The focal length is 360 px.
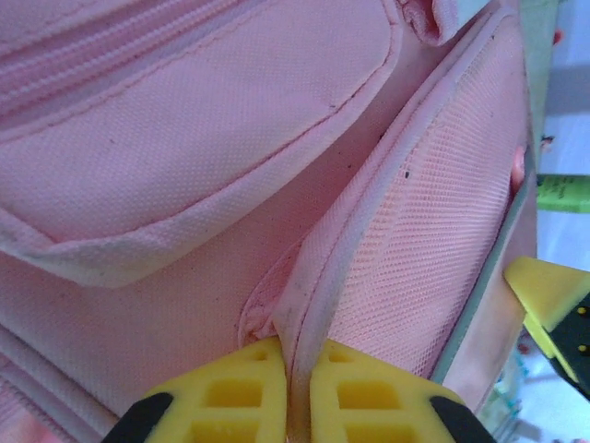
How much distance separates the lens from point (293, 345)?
0.252 ft

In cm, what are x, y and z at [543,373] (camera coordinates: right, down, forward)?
(45.3, 27.7, 65.4)

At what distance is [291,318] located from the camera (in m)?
0.08

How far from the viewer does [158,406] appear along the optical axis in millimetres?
60

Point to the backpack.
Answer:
(184, 138)

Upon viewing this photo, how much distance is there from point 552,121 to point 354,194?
697 mm

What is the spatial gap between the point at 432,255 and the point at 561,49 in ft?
2.24

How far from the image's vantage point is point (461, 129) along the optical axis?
0.13 metres

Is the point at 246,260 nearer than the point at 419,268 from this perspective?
Yes

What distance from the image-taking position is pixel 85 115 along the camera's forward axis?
7.4 cm

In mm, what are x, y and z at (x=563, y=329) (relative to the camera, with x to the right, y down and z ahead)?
(127, 51, 169)

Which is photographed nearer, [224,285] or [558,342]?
[224,285]

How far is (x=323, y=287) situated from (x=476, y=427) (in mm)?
37

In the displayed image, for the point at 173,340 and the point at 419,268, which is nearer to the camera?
the point at 173,340

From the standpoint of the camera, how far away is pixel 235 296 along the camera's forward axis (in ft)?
0.33

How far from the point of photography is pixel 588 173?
587 mm

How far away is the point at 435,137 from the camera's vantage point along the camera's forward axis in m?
0.12

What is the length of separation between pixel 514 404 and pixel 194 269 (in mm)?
804
